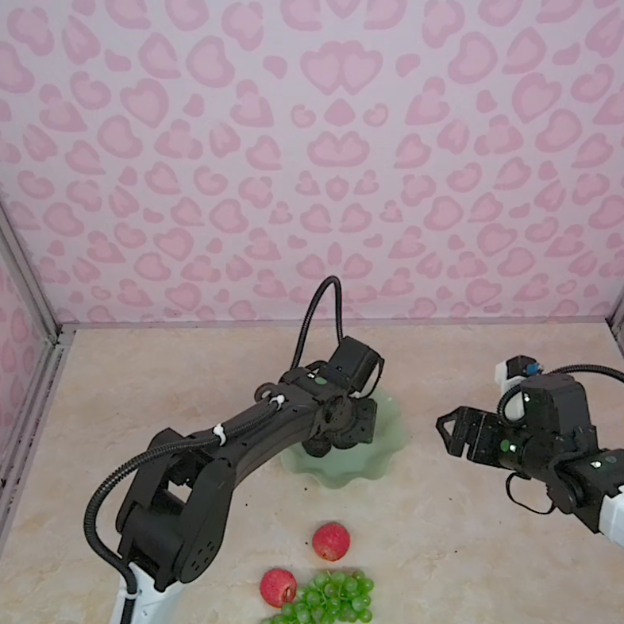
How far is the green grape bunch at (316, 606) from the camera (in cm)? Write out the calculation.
Edge pixels: (259, 623), (373, 588)
Actual size ≈ 16.9 cm
Size in pixels = √((373 − 259)² + (623 − 588)²) = 119 px
Focal length ≈ 590 px
Depth = focal length × actual size ÷ size in pixels = 590 × 16.9 ÷ 119 = 83.8 cm
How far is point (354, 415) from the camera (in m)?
0.869
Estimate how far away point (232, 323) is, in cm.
125.8
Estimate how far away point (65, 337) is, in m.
1.248
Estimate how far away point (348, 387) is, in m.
0.781
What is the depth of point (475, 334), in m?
1.225
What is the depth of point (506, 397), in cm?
73.4
